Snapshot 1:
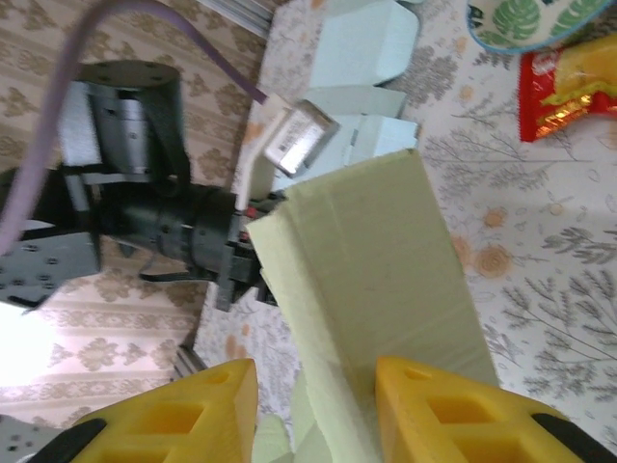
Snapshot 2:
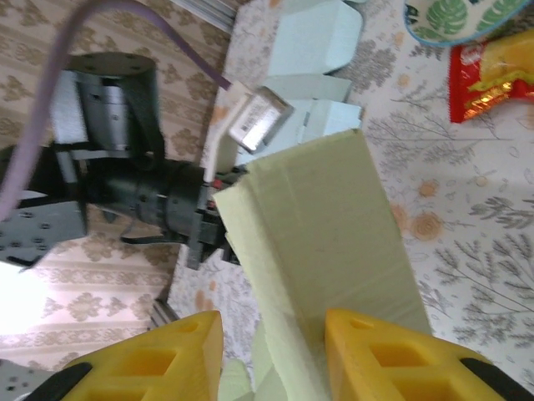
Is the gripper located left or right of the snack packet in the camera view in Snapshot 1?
left
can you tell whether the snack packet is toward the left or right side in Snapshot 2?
right
